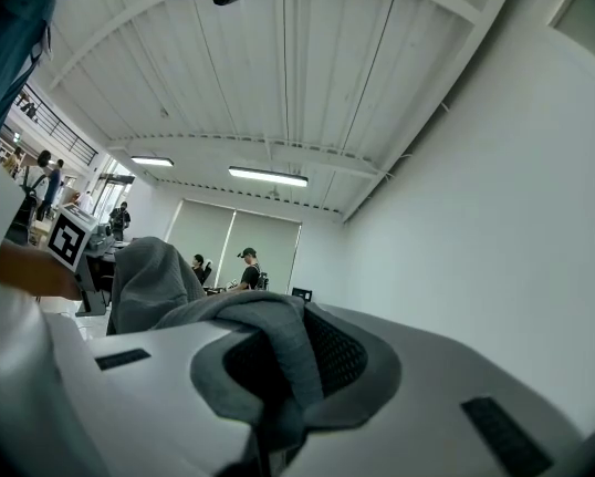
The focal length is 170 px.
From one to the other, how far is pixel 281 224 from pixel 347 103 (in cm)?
301.5

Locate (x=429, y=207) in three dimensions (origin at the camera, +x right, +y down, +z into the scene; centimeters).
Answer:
(109.0, -23.9, 113.9)

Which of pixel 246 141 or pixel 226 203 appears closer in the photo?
pixel 246 141

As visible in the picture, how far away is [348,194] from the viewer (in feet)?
9.537

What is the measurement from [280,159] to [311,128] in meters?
0.573

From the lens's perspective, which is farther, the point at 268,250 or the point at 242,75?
the point at 268,250

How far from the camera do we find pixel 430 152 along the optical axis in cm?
110.8

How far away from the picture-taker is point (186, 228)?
13.140 ft

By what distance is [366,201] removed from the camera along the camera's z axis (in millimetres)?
2781

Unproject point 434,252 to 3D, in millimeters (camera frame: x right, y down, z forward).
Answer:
(1022, 126, 1042)

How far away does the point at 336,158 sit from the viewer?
6.446ft

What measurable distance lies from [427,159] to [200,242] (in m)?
4.640

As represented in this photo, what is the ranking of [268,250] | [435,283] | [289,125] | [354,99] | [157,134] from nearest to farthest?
[435,283] → [354,99] → [289,125] → [157,134] → [268,250]

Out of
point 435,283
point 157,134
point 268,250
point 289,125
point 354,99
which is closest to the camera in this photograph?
point 435,283

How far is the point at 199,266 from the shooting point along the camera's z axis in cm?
337.5

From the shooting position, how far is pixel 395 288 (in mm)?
1514

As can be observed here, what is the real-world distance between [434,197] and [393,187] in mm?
804

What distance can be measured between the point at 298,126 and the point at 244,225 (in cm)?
284.8

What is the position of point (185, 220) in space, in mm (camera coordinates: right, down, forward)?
(-3057, -438, 4050)

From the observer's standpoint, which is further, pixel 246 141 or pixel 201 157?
pixel 201 157

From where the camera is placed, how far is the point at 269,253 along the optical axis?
3.839m

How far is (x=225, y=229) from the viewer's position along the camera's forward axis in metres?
3.990

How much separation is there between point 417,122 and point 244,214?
3863 mm
